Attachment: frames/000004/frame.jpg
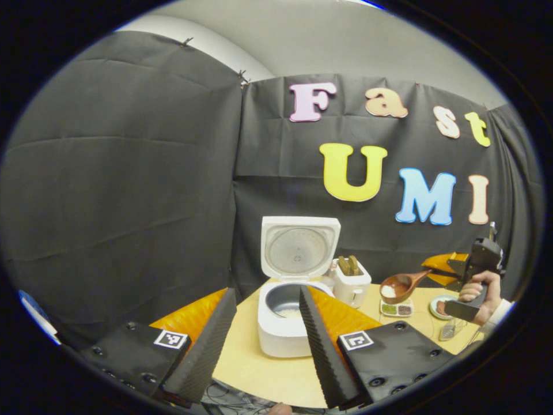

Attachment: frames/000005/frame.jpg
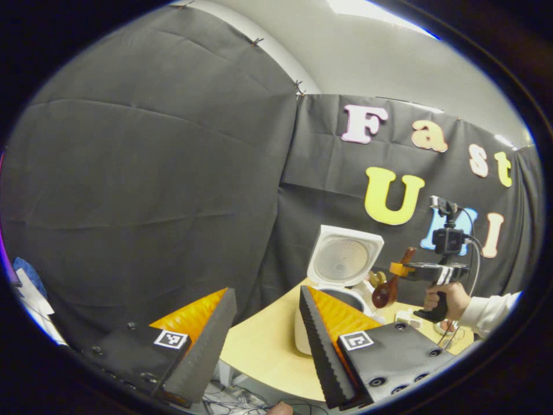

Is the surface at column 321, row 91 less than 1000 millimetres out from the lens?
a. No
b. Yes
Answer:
a.
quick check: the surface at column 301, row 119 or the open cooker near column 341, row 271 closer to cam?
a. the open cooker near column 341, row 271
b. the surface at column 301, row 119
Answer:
a.
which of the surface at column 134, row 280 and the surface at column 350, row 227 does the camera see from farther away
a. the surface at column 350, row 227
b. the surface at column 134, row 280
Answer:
a.
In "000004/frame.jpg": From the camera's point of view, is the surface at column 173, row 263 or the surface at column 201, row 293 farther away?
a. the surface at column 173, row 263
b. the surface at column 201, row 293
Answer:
b.
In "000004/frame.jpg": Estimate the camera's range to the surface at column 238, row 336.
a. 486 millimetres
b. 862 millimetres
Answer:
a.
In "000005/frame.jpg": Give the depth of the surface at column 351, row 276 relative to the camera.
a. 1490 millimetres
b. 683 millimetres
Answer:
b.
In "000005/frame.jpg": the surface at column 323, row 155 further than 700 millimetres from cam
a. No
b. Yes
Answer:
b.
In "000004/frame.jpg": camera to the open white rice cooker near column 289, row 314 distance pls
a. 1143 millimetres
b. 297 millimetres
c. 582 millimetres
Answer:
c.
